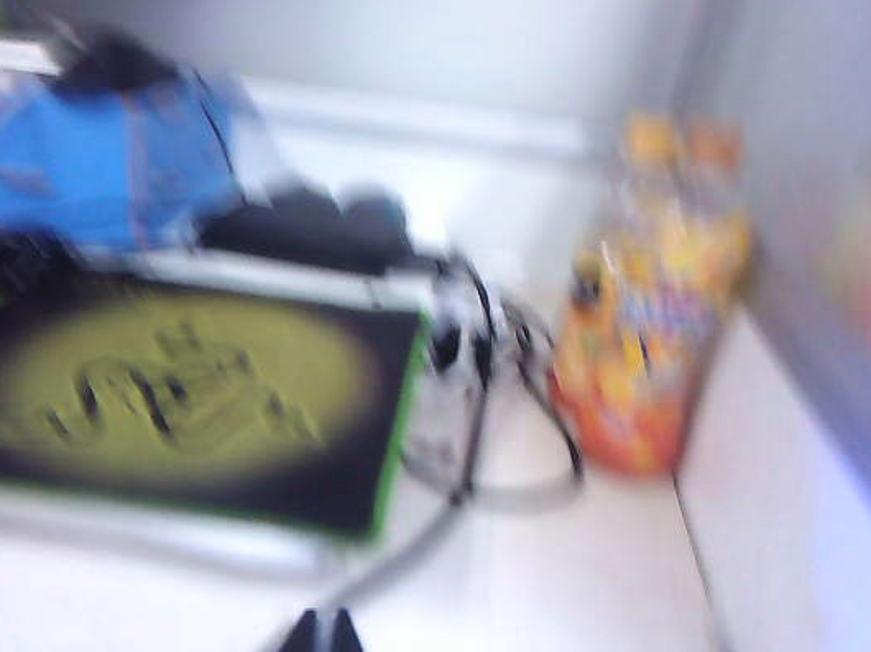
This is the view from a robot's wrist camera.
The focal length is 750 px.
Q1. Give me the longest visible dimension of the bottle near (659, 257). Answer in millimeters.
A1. roughly 214 mm

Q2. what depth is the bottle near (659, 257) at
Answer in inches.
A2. roughly 16.4 in

